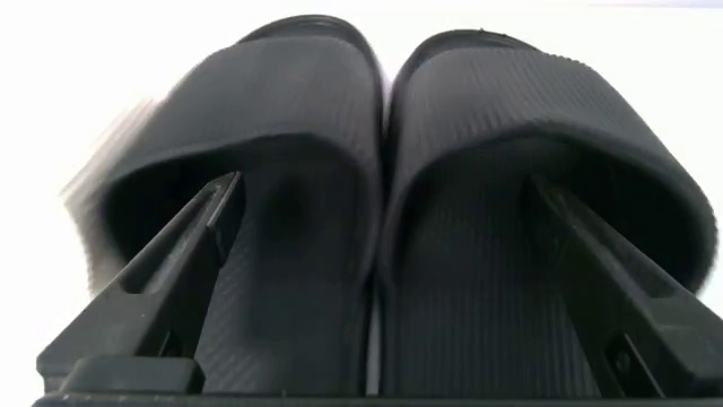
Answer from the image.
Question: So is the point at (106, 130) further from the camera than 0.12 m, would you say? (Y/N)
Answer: Y.

